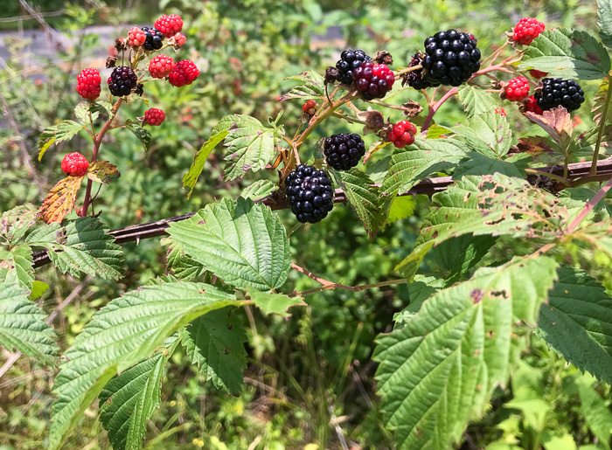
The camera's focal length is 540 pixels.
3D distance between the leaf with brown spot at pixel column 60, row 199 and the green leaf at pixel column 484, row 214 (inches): 6
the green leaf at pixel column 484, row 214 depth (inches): 6
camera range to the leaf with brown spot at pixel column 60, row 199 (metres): 0.21
